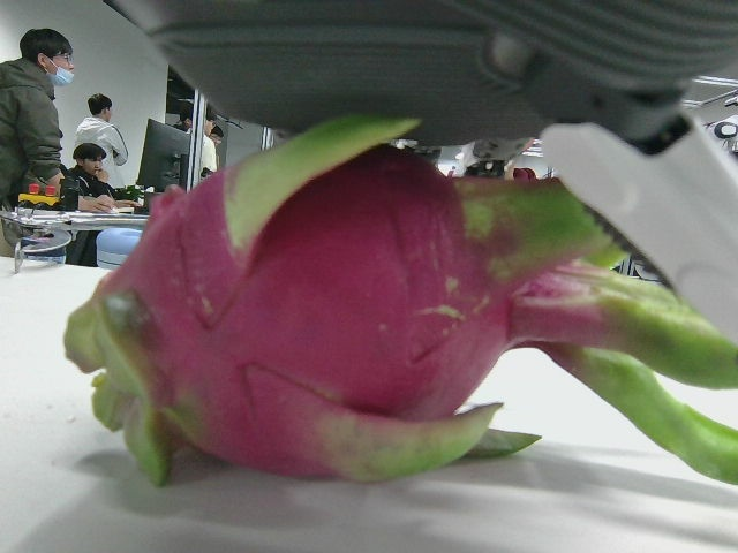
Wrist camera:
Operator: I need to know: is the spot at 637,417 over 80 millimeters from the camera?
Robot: Yes.
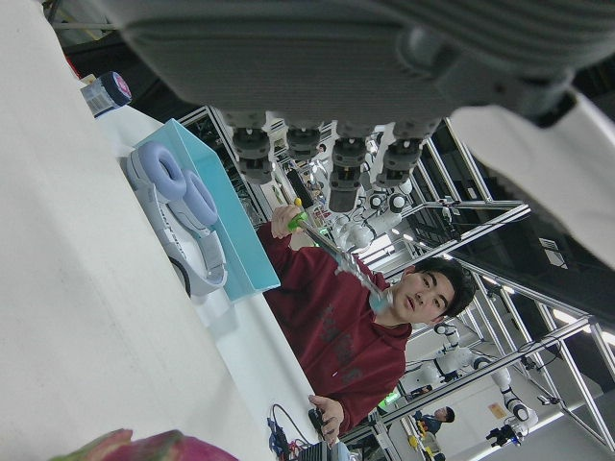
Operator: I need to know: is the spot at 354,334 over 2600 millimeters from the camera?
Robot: No.
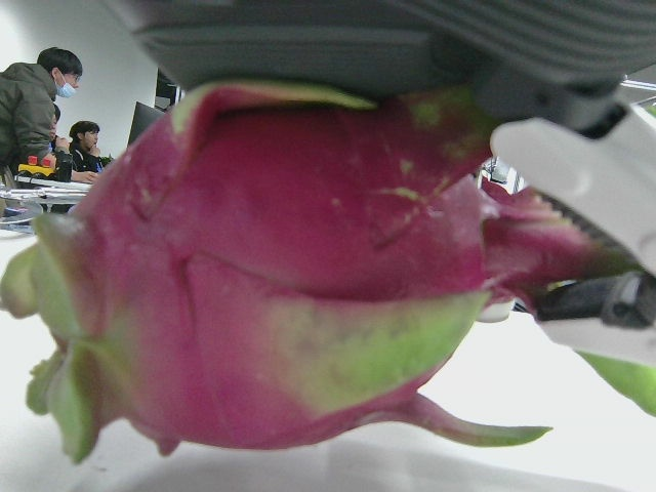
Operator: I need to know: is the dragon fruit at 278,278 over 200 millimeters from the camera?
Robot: No.
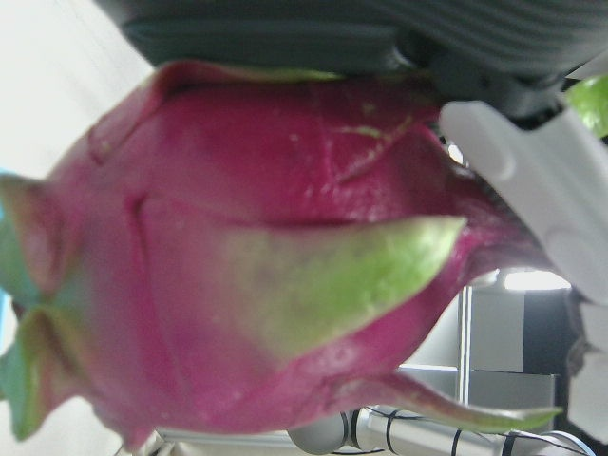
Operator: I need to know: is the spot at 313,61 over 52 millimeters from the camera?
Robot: Yes.
